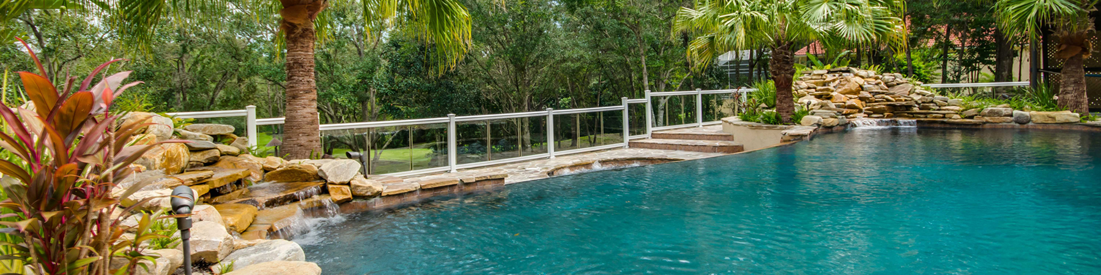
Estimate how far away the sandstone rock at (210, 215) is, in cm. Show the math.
Edges: (191, 216), (222, 217)
True size: about 24.3 cm
Size in pixels = sqrt((222 - 191)^2 + (217 - 216)^2) = 31 px
Focal length: about 600 px
Depth = focal length * true size / size in pixels = 600 * 24.3 / 31 = 470.3 cm
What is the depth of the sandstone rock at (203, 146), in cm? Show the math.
Edges: (186, 145), (216, 145)
True size: about 33.1 cm
Size in pixels = 216 - 186 = 30 px
Depth = focal length * true size / size in pixels = 600 * 33.1 / 30 = 662.0 cm
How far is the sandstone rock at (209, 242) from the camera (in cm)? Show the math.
Edges: (189, 242), (233, 242)
True size: about 29.5 cm
Size in pixels = 233 - 189 = 44 px
Depth = focal length * true size / size in pixels = 600 * 29.5 / 44 = 402.3 cm
